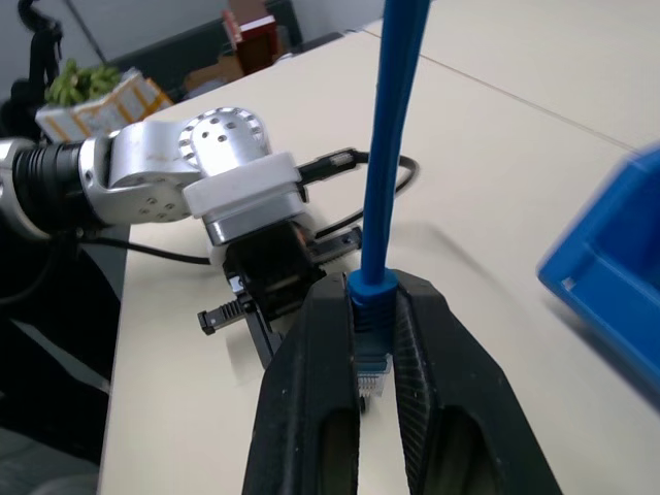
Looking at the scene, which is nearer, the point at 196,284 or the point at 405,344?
the point at 405,344

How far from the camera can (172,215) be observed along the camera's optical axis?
0.283m

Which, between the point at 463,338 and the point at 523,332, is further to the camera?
the point at 523,332

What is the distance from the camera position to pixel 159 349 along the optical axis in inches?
10.91

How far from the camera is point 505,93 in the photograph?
39.2 centimetres

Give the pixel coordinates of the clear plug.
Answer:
(371, 377)

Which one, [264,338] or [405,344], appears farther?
[264,338]

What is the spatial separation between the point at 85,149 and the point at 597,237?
0.954 ft

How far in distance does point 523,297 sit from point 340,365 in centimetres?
19.3

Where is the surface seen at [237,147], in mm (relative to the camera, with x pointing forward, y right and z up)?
(229, -50, 56)

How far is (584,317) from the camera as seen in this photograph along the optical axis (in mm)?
184

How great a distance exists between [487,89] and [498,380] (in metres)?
0.410

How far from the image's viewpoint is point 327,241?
239mm

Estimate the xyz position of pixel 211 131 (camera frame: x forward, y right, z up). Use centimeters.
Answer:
(23.8, -6.7, 6.8)

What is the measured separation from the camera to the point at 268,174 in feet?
0.631

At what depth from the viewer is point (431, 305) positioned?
7.7 centimetres

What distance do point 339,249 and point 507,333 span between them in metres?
0.100

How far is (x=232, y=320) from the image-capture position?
0.235 meters
